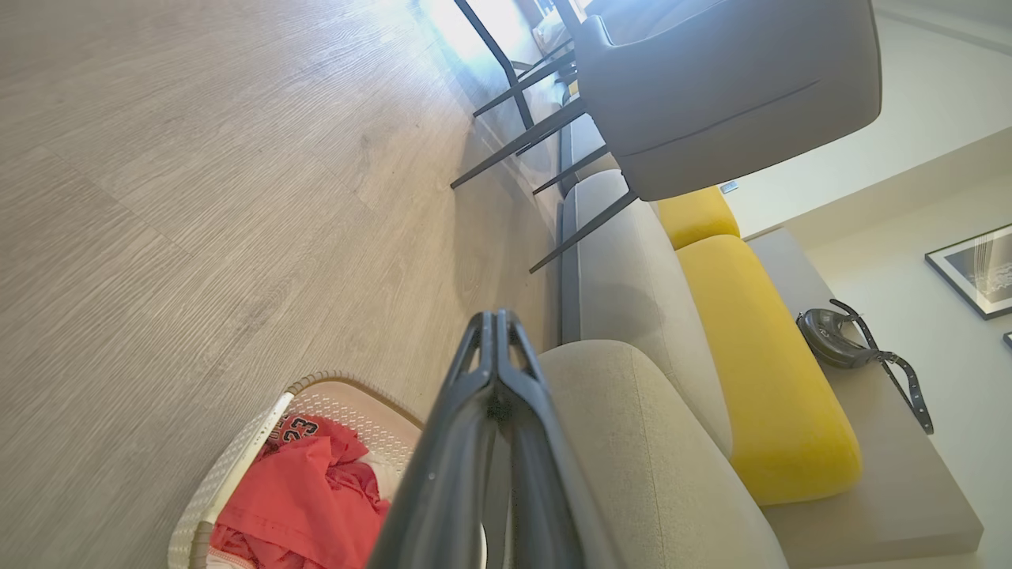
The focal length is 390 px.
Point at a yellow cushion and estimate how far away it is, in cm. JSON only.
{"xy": [795, 453], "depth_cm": 121.6}
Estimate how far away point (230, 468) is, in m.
0.32
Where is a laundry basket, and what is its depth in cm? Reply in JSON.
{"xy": [328, 396], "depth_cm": 43.7}
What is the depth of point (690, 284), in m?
1.87
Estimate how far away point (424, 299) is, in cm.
80.7
